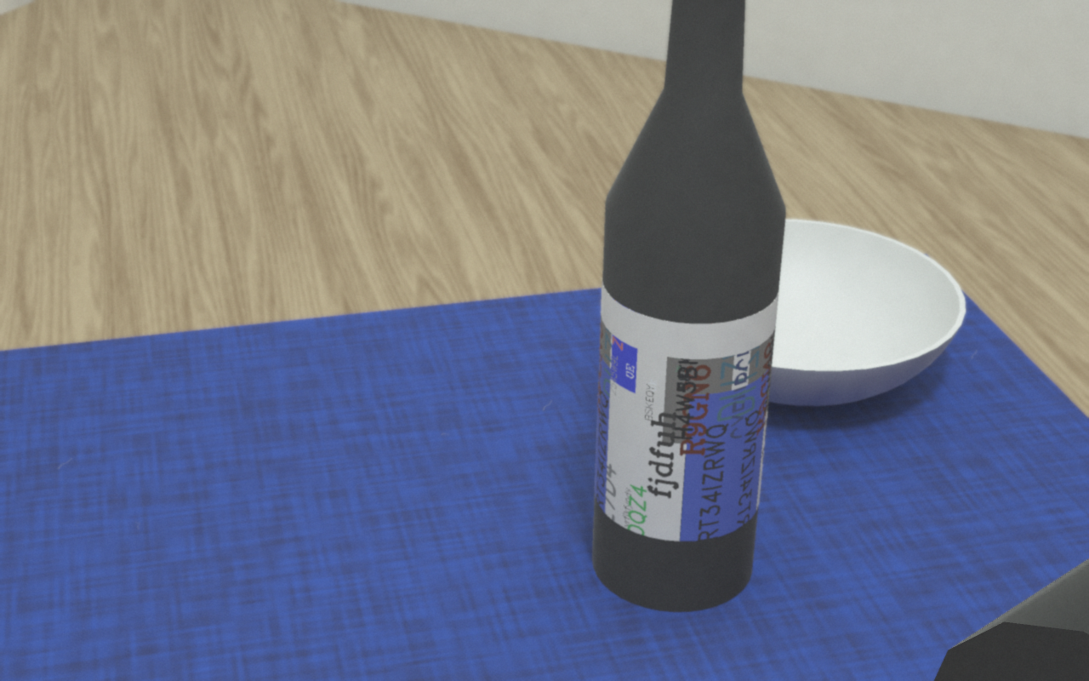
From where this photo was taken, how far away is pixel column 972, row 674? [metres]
0.44 meters
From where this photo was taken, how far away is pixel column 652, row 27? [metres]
3.33 meters
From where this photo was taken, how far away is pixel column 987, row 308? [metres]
2.47 meters
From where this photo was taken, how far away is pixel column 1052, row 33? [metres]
2.99 meters
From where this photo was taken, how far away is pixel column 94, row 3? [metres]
3.61 meters
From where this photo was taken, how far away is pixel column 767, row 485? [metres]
0.86 meters
